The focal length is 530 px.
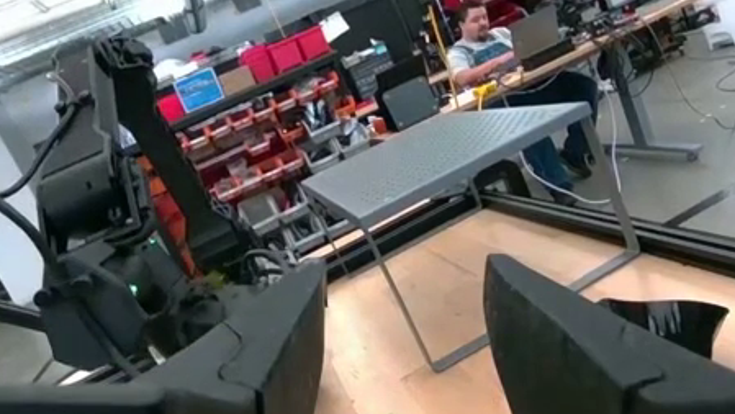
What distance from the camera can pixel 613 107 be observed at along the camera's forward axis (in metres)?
3.151

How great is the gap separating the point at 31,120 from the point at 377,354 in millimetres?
4635

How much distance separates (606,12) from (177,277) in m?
2.841

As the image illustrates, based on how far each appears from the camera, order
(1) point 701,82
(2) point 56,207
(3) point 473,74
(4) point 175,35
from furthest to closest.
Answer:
(4) point 175,35 > (1) point 701,82 > (3) point 473,74 > (2) point 56,207

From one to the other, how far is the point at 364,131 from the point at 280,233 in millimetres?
579

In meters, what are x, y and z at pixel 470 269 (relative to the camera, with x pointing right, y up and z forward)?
(0.117, -0.071, 0.615)

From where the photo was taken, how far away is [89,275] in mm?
327

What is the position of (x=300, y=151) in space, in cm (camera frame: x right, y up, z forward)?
(-28.5, 23.6, 222.8)

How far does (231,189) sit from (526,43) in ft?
4.916

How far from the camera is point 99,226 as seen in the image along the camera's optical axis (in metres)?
0.388

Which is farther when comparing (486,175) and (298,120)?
(298,120)

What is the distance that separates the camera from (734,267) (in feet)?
1.358

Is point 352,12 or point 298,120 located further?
point 352,12

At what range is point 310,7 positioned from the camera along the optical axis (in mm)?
4151

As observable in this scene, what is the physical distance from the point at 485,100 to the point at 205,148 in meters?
1.195

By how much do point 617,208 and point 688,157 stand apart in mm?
2478

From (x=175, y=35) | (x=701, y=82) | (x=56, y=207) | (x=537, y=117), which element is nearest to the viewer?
(x=56, y=207)

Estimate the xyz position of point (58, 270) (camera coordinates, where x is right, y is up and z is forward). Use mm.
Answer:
(-195, -40, 326)

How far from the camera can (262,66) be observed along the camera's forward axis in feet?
7.090

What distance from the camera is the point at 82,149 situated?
0.411 m

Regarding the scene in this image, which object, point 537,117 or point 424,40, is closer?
point 537,117

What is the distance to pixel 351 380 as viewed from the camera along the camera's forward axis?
0.502 m

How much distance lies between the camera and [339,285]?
0.739m
